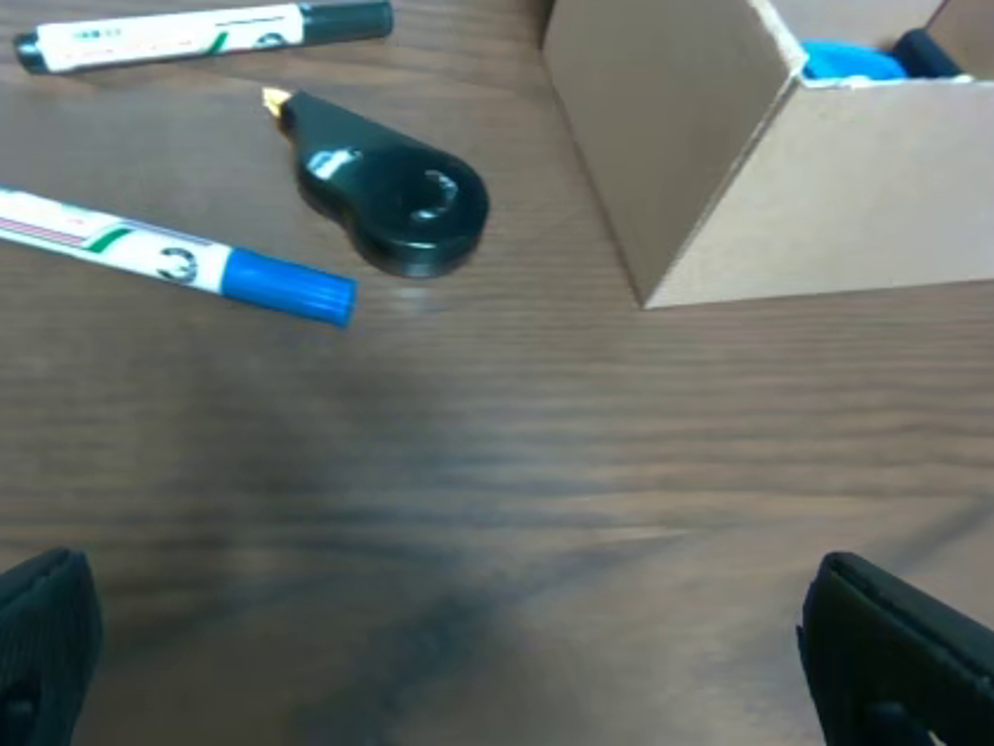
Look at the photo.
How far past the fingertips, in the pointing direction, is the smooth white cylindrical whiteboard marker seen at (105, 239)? That'd be 5.6 inches.
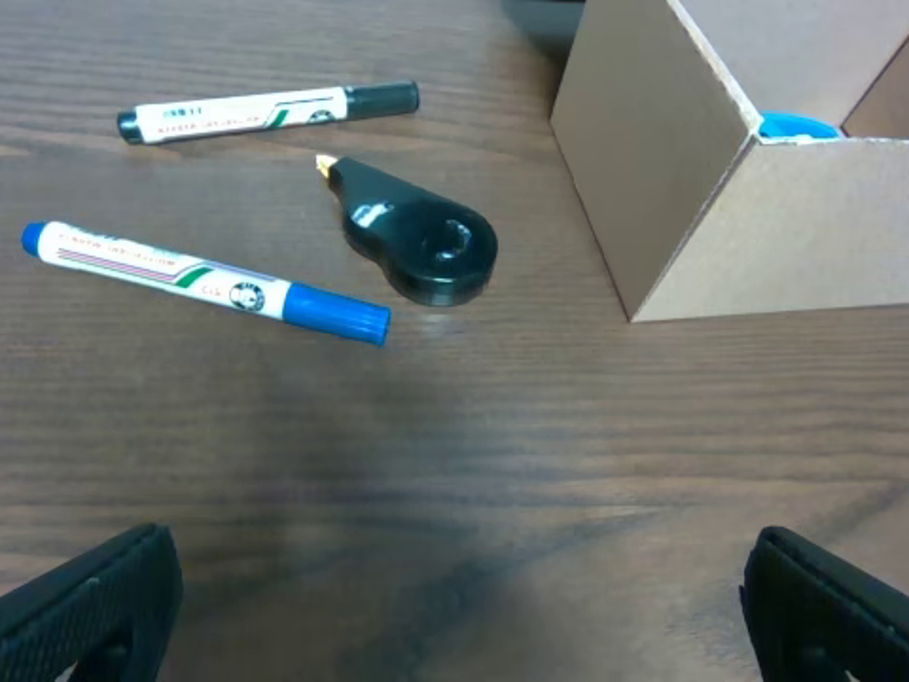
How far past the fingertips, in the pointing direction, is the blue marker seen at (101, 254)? That'd be 5.7 inches.
